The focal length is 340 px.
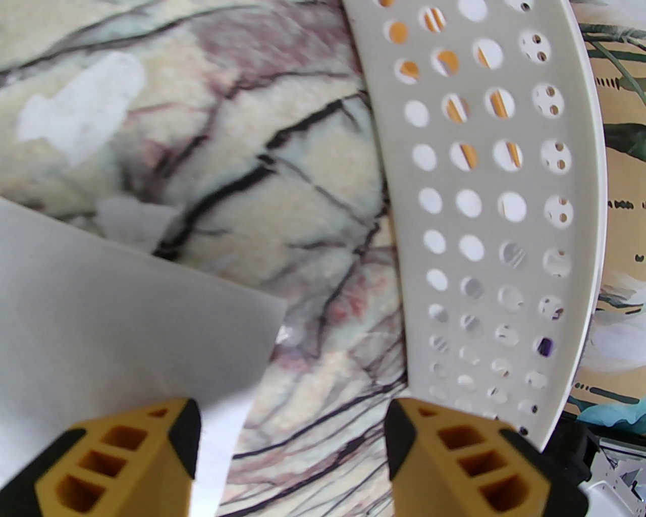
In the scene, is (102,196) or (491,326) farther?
(491,326)

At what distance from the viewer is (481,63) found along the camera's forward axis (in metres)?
0.068

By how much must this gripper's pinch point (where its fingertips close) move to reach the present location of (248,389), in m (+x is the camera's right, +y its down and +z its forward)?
(-0.009, 0.000, 0.010)

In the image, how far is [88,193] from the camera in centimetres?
7.0

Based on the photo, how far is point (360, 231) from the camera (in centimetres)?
12.1

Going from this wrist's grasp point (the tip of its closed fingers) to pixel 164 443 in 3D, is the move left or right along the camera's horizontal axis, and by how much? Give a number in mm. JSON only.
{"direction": "left", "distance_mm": 25}

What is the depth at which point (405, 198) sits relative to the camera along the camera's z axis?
11.5 cm

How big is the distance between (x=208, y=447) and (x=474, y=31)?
148 mm

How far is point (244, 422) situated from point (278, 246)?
6.1 centimetres

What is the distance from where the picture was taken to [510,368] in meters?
0.090

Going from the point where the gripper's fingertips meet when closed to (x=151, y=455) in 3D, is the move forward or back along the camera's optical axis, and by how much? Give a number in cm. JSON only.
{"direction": "back", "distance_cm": 3.4}

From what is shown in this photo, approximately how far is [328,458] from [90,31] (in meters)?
0.184

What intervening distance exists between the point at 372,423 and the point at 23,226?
0.162 metres

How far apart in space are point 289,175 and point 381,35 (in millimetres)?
58

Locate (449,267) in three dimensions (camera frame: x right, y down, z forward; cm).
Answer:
(5.3, 0.7, 10.6)

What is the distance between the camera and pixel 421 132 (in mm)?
96

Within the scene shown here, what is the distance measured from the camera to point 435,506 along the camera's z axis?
5.0 centimetres

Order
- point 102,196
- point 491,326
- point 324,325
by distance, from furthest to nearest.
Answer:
1. point 324,325
2. point 491,326
3. point 102,196

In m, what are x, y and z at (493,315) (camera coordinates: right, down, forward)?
(0.065, 0.022, 0.093)

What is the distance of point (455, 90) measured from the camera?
7.8cm

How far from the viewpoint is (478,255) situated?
9.3 centimetres

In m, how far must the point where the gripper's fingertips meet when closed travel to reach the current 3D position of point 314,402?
0.035

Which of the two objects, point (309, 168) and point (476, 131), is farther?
point (309, 168)

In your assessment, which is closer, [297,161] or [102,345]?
[102,345]

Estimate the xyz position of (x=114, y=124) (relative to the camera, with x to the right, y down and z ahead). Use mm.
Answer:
(-45, -31, 71)

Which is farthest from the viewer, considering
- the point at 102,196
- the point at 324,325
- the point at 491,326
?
the point at 324,325

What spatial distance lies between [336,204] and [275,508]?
0.137 meters
